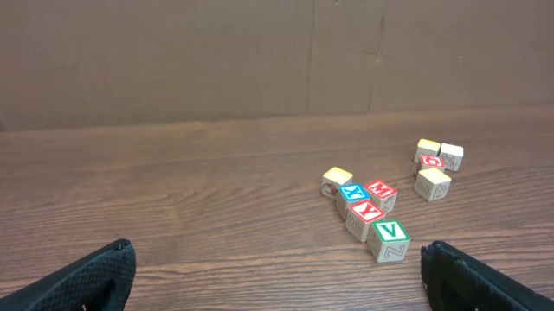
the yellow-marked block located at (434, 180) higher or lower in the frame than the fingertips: higher
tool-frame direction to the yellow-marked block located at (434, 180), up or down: down
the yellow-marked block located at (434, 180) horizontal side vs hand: right
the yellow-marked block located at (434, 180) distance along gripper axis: 24.1 centimetres
